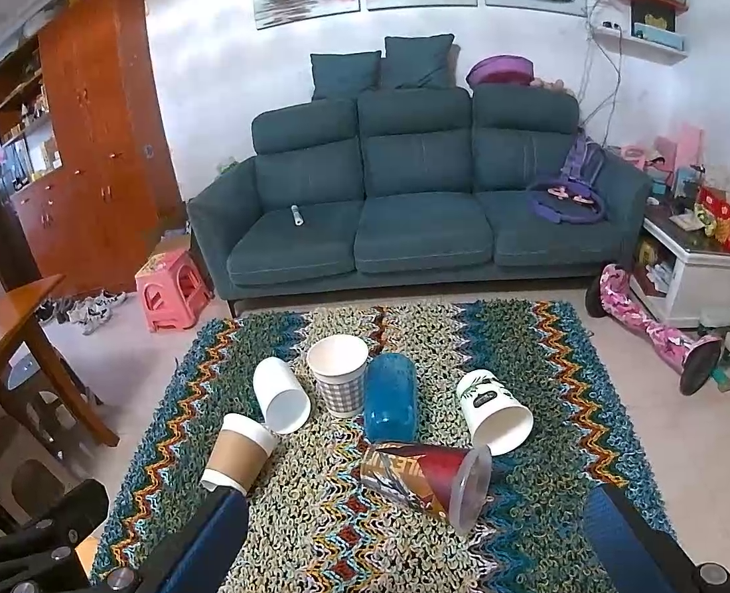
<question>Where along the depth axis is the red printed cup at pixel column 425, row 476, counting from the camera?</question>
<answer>1.1 feet.</answer>
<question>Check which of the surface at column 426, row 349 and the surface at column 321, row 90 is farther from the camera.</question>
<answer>The surface at column 321, row 90.</answer>
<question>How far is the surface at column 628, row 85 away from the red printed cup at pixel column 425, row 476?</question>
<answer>8.2 feet.</answer>
